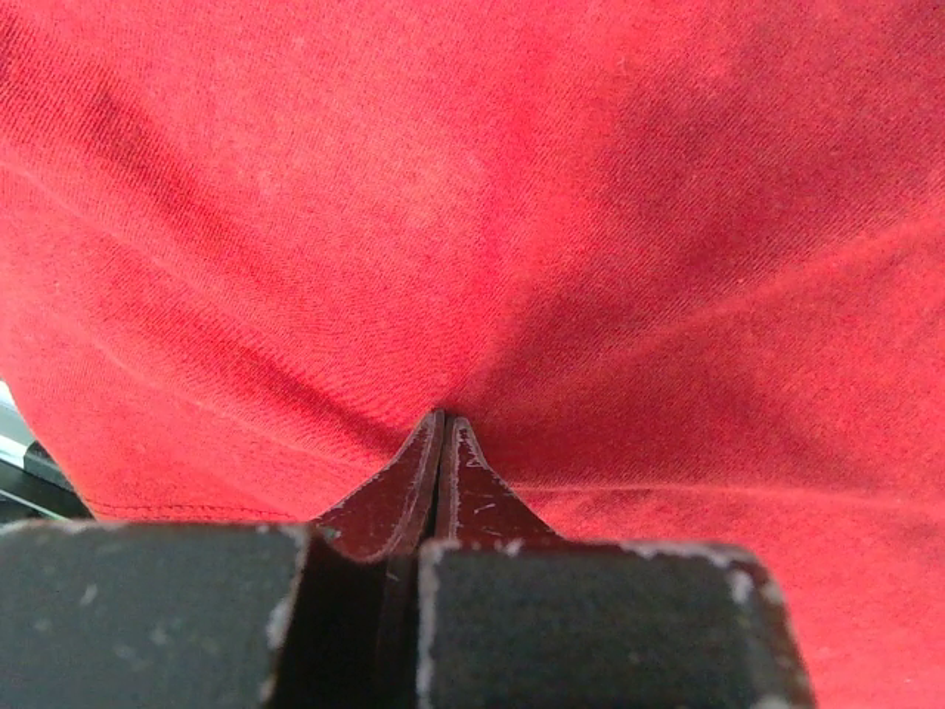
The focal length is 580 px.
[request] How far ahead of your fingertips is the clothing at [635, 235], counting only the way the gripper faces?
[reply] 0.7 centimetres
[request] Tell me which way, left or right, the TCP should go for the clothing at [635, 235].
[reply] Right
